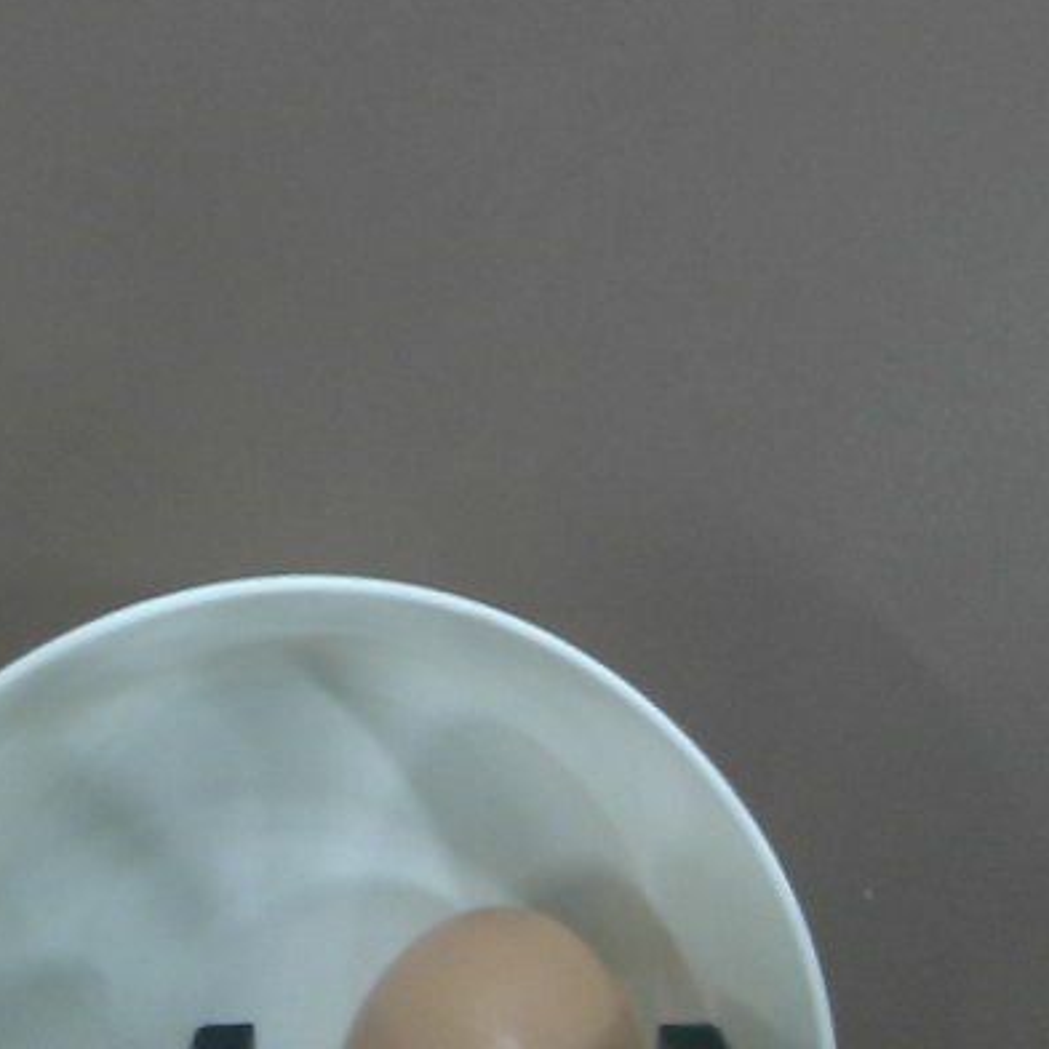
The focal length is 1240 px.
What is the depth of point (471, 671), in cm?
16.4
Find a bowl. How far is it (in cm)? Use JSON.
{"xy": [204, 807], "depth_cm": 17.2}
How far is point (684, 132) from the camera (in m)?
0.196
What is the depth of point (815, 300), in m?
0.197
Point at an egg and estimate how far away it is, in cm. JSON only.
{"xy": [495, 980], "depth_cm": 16.0}
